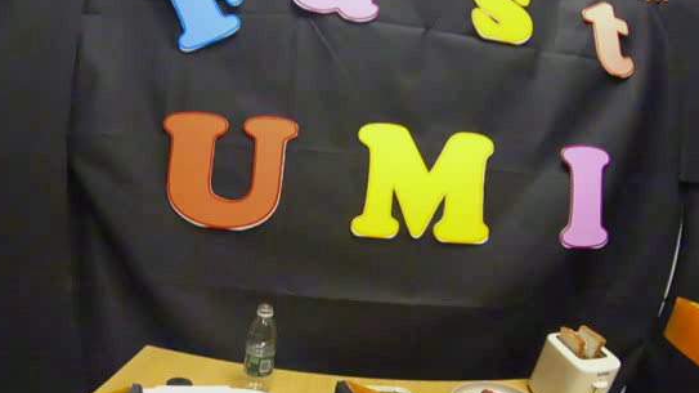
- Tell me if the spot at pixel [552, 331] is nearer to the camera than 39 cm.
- no
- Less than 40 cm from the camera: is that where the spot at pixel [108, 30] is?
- no
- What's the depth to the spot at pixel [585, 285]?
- around 94.4 cm
